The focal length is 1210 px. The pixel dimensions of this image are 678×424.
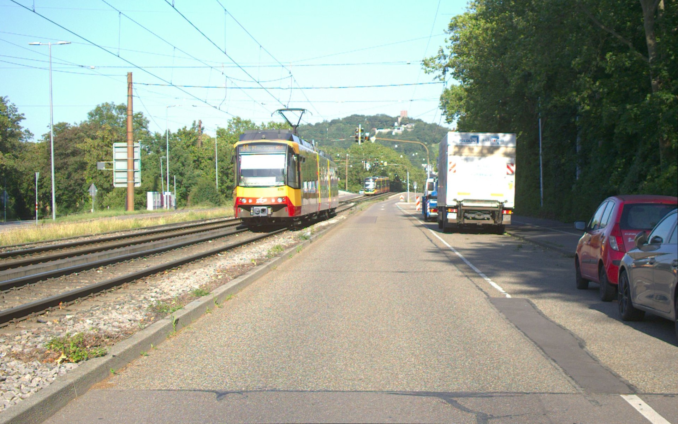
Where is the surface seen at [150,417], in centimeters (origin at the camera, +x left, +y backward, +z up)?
(126, -819, -141)

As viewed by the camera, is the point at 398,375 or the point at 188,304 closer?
the point at 398,375

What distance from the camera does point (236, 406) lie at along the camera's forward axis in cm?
866

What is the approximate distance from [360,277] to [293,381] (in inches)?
468

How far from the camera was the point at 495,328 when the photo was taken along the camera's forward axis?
1374cm

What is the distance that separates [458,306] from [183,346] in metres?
5.57

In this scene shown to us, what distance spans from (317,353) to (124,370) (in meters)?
2.05

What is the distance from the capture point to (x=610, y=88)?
39.4 m

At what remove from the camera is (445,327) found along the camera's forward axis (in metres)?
13.7

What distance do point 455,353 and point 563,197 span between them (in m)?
52.5

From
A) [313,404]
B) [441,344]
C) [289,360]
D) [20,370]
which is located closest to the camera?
[313,404]

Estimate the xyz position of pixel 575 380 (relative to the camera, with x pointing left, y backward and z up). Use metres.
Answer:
(-1.96, -9.96, -1.41)

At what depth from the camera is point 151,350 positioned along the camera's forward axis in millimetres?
11100

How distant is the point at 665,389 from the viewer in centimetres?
961

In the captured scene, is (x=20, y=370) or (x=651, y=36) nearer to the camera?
(x=20, y=370)

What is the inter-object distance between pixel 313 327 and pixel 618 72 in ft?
88.3

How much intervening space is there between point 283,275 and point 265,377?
11923 millimetres

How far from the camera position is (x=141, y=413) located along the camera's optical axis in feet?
27.2

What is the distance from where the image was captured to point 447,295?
18194mm

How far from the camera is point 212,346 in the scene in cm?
1188

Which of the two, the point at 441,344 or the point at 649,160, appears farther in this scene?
the point at 649,160

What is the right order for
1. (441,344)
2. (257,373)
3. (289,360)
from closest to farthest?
(257,373), (289,360), (441,344)

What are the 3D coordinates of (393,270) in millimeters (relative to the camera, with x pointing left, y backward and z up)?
(-1122, -23832, -1225)
